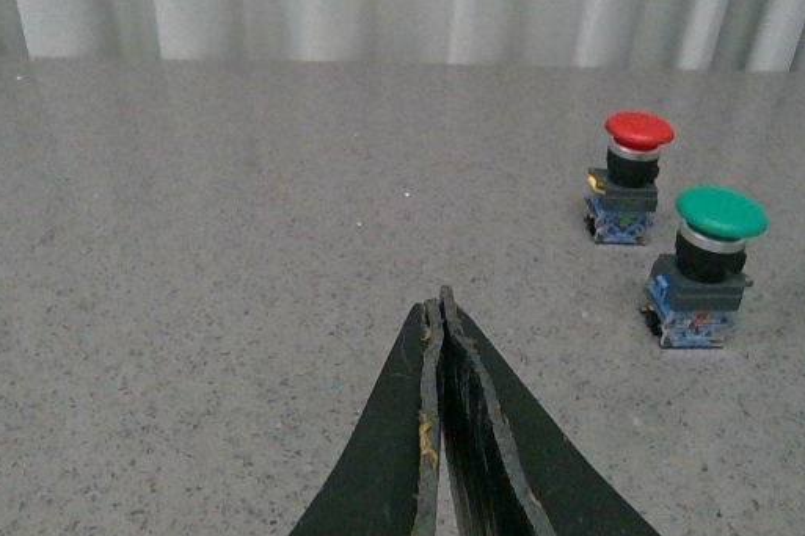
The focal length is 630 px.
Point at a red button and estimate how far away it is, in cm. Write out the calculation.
Location: (639, 130)
Edges: (608, 131), (673, 131)
Span in the image = 673 - 608 = 65 px
Physical span ≈ 3.7 cm
Depth = focal length · physical span / span in the image = 630 · 3.7 / 65 = 35.9 cm
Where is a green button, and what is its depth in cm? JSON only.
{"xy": [716, 212], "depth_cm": 28.3}
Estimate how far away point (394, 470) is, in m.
0.065
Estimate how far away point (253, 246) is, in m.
0.381
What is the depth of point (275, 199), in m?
0.431
